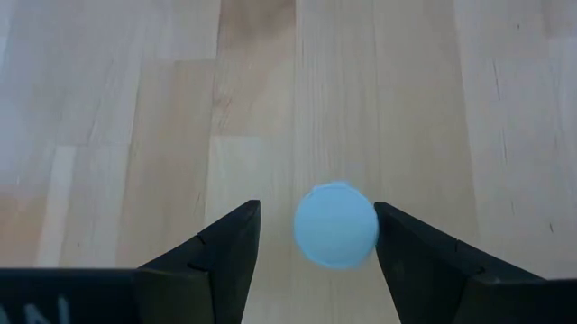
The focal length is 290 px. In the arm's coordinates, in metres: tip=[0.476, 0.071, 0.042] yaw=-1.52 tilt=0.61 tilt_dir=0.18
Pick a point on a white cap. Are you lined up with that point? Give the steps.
White cap: pixel (335, 219)
Going straight down, the gripper lands at: (318, 215)
Gap right in the picture ~ 0.006 m
Gap up in the picture ~ -0.003 m
Picture right, in the arm's axes = (cos(yaw), sin(yaw)) = (cos(-1.52), sin(-1.52)) = (0.051, -0.999)
Picture up, in the arm's axes = (-sin(yaw), cos(yaw)) = (0.999, 0.051)
Move = gap right * picture right + gap up * picture up = 0.006 * (0.051, -0.999) + (-0.003) * (0.999, 0.051) = (-0.003, -0.006) m
New position = tip + move = (0.476, 0.071) + (-0.003, -0.006) = (0.473, 0.065) m
Length of the move = sqrt((-0.003)**2 + (-0.006)**2) = 0.007 m
Lined up (within 0.02 m)? 0.007 < 0.02, so yes
